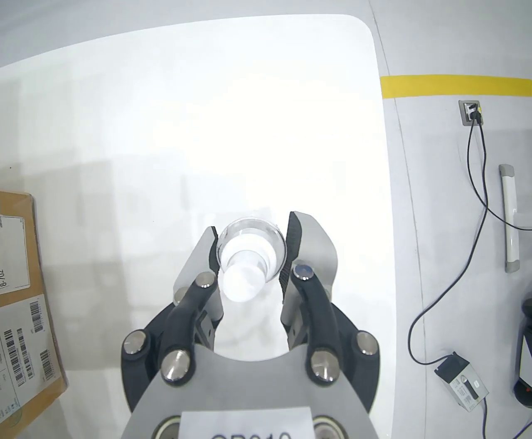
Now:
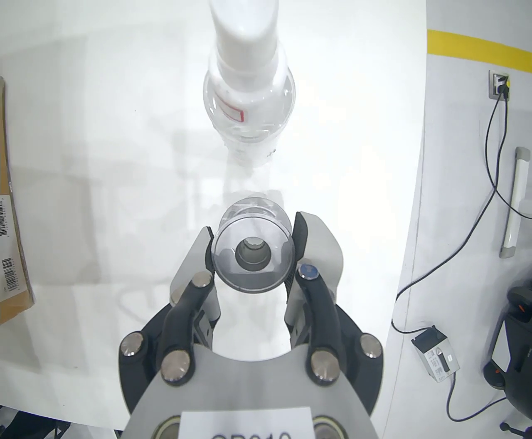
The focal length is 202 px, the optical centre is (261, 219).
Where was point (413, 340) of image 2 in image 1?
[436, 370]
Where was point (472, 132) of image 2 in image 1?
[452, 158]
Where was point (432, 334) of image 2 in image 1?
[453, 361]
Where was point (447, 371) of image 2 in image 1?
[476, 398]
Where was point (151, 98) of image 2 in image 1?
[167, 205]
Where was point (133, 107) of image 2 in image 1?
[153, 214]
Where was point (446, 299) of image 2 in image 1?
[461, 323]
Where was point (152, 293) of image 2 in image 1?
hidden
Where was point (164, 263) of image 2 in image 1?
hidden
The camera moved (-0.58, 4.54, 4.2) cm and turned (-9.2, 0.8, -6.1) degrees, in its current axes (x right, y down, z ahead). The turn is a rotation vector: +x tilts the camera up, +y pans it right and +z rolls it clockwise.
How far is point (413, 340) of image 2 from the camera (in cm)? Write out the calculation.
In image 1: (436, 370)
Lens distortion: too large to triangulate
Depth ≈ 81.0 cm
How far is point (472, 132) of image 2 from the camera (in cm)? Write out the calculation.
In image 1: (452, 158)
Lens distortion: too large to triangulate
Depth ≈ 69.9 cm
